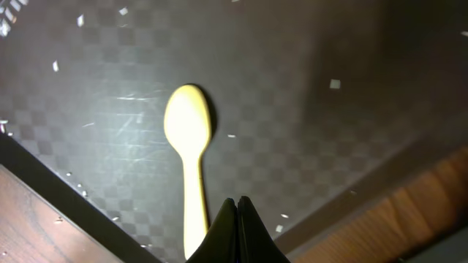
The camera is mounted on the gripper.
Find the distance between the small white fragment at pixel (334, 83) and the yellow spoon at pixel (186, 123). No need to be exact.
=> The distance separating the small white fragment at pixel (334, 83) and the yellow spoon at pixel (186, 123) is roughly 11 cm.
